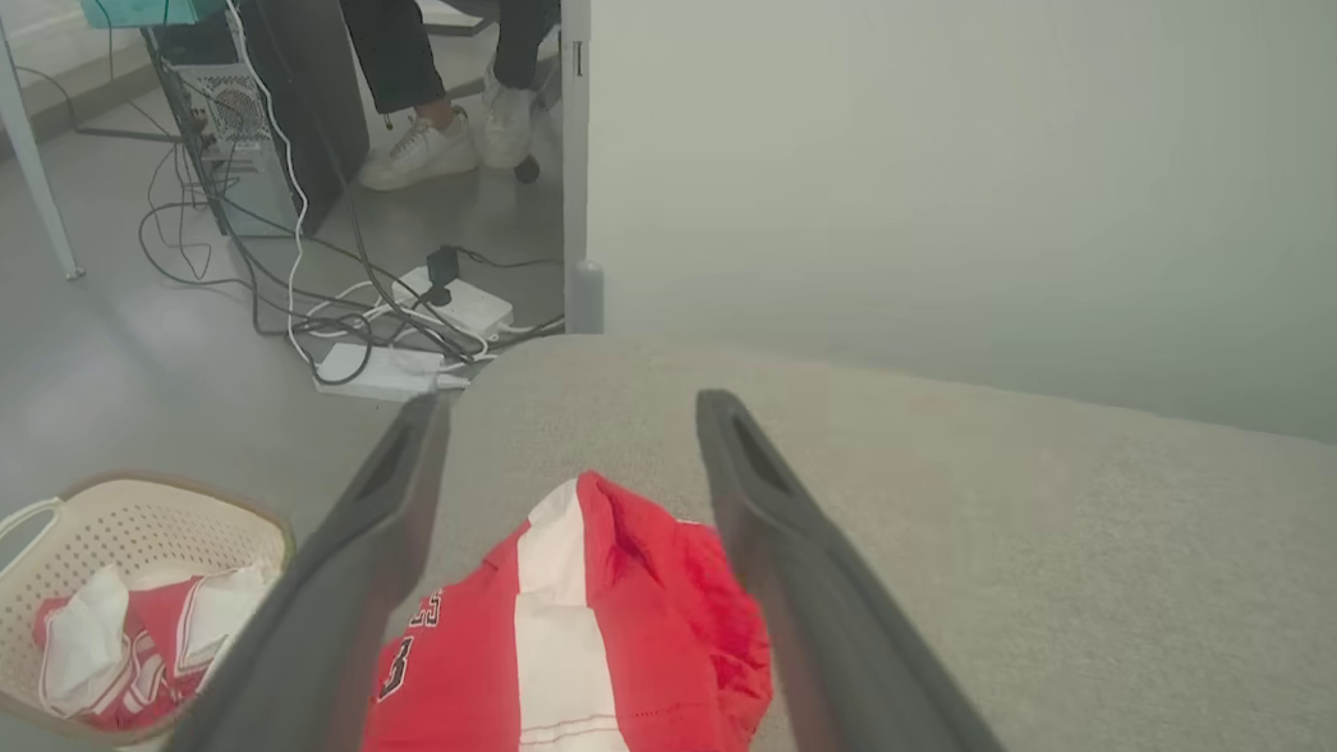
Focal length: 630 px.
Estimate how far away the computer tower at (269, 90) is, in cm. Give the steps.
Real span ≈ 41.2 cm
Opposite edges: (241, 20), (322, 219)
Span in the image = √((322 − 241)² + (219 − 20)²) = 215 px
Distance = focal length × real span / span in the image = 630 × 41.2 / 215 = 120.7 cm
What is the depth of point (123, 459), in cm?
89.1
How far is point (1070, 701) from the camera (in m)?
0.276
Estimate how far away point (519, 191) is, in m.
1.532
